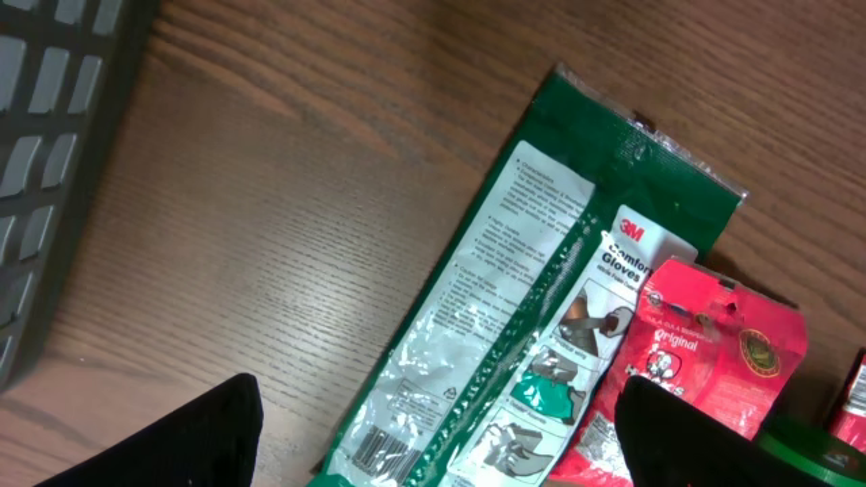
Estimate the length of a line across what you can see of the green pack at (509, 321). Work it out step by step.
Real span ≈ 12.0 cm
Opposite edges: (432, 273), (599, 378)
Span in pixels = √((599 − 432)² + (378 − 273)²) = 197 px
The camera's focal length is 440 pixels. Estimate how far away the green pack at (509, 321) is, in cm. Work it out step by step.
Depth = focal length × real span / span in pixels = 440 × 12.0 / 197 = 26.8 cm
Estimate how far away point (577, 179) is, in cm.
25.2
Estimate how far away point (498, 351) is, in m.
0.265
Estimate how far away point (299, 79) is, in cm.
24.2
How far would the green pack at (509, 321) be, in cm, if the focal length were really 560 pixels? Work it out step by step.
Depth = focal length × real span / span in pixels = 560 × 12.0 / 197 = 34.1 cm
